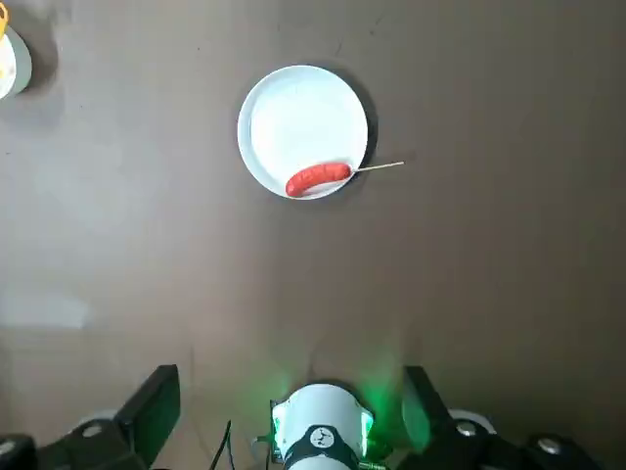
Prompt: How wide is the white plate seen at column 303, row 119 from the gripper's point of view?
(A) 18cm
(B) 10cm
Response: A

